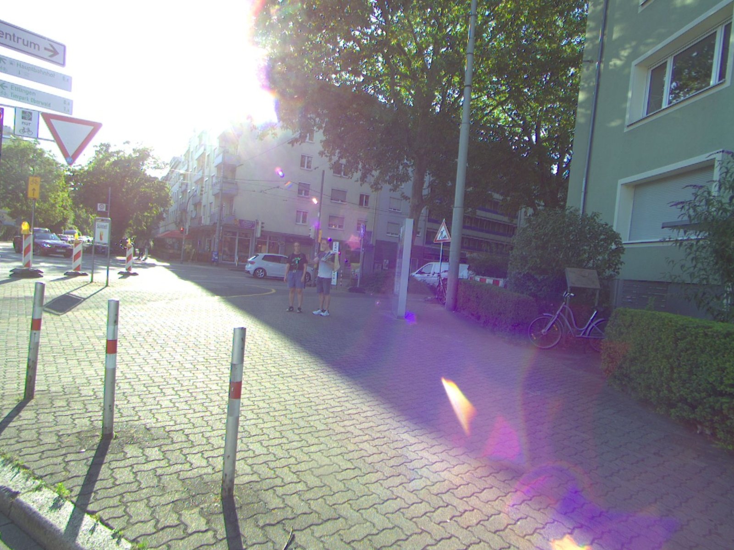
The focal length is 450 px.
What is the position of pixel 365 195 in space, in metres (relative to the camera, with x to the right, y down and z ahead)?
(-0.21, -8.41, 49.88)

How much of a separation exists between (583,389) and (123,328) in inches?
269

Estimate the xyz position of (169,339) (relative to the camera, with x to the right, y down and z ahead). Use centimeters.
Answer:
(-294, 92, 667)

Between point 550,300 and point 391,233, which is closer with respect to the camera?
point 550,300

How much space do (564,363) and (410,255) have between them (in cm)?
457

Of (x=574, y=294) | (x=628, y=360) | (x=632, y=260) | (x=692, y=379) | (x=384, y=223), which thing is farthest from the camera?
(x=384, y=223)

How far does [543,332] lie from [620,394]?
3004 mm

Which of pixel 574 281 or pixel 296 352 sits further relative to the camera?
pixel 574 281

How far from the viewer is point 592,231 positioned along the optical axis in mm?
9750

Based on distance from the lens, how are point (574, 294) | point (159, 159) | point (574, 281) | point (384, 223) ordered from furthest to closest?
point (384, 223)
point (159, 159)
point (574, 294)
point (574, 281)

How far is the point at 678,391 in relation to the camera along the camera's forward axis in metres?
4.59

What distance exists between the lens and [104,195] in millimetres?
41244

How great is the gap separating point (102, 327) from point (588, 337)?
861cm

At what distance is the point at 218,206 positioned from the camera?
45.3 meters

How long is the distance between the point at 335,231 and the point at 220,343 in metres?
42.0

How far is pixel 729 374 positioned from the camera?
4.04m

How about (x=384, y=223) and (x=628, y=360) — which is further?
(x=384, y=223)

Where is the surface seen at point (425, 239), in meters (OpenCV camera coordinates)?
(7.08, -4.19, 55.63)

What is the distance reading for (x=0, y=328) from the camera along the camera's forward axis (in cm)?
653

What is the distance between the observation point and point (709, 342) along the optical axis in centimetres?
421

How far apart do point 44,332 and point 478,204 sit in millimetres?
24182

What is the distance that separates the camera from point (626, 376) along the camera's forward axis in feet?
18.3

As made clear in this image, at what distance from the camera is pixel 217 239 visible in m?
39.9
